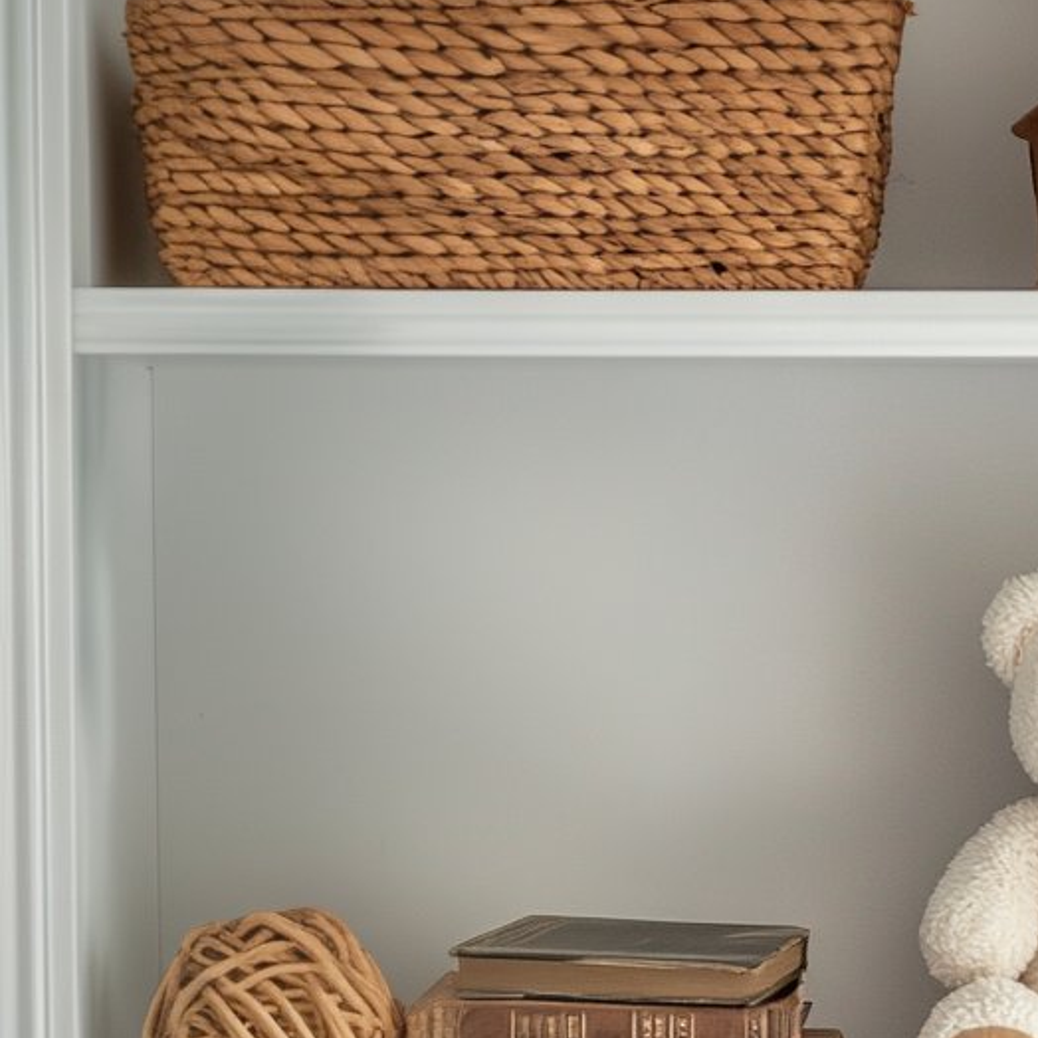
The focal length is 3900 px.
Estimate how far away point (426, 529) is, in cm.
159.3
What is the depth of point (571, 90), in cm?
140.1
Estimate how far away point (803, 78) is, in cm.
140.2
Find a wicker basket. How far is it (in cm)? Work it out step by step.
Pixel: (519, 133)
Edges: (141, 137), (888, 127)
Apparent span = sqrt((888 - 141)^2 + (137 - 127)^2) = 747 px
True span: about 26.8 cm
Depth = focal length * true span / apparent span = 3900 * 26.8 / 747 = 139.9 cm
